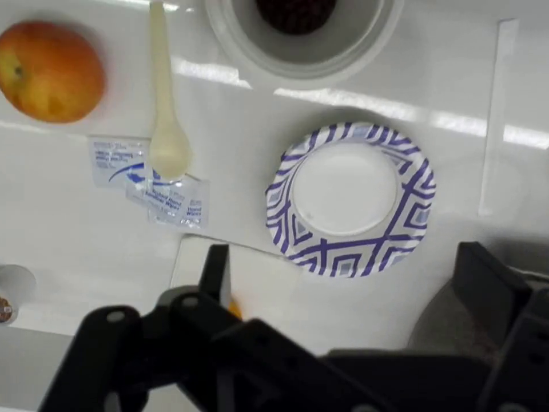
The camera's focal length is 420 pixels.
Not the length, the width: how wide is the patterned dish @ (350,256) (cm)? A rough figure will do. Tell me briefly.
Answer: The physical width of the patterned dish @ (350,256) comes out to 14 cm.
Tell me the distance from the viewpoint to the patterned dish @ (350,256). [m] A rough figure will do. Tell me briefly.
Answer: The patterned dish @ (350,256) sits 0.40 m from the camera.
